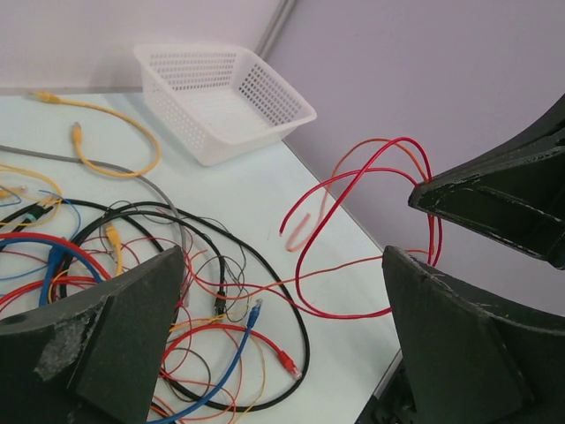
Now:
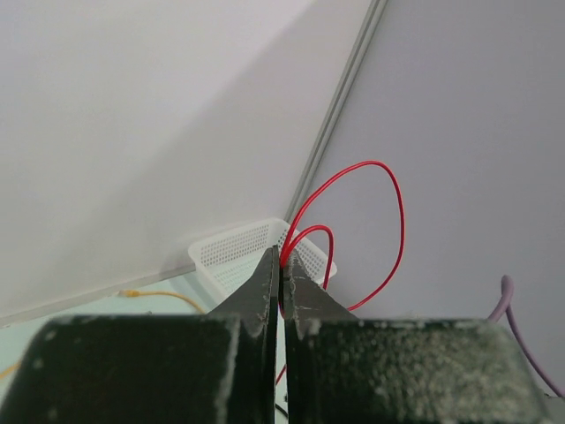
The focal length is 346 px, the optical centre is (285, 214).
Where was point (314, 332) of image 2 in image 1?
on the gripper
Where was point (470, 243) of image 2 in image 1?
[488, 82]
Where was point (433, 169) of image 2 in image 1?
out of view
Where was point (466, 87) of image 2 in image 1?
out of view
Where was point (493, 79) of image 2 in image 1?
out of view
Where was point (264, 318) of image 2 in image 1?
on the gripper
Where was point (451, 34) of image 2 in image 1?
out of view
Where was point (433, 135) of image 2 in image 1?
out of view
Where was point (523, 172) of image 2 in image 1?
out of view
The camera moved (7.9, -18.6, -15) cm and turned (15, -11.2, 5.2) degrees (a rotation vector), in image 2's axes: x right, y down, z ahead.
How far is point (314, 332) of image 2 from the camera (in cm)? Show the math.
In image 1: it moves with the camera, so can't triangulate
Depth by eye ≈ 4.1 cm
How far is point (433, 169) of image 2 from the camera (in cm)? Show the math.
In image 1: out of view, so can't triangulate
Depth by eye ≈ 78.6 cm
